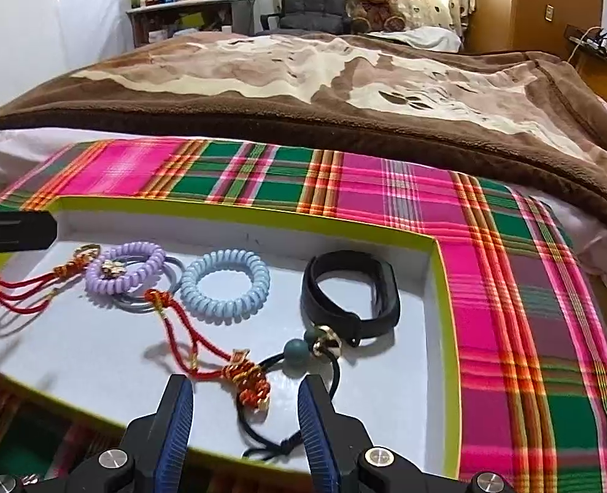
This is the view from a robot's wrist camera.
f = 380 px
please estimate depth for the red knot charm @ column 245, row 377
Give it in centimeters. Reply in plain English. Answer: I'd estimate 16.2 centimetres.
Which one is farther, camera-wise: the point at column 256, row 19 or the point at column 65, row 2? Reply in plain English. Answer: The point at column 256, row 19.
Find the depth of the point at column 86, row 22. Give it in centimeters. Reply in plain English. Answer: 159.2 centimetres.
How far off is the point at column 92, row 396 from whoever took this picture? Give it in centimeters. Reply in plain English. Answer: Roughly 15.4 centimetres.
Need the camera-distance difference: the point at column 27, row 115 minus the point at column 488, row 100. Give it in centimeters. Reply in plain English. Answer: Roughly -43.6 centimetres.
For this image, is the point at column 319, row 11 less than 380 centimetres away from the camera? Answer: yes
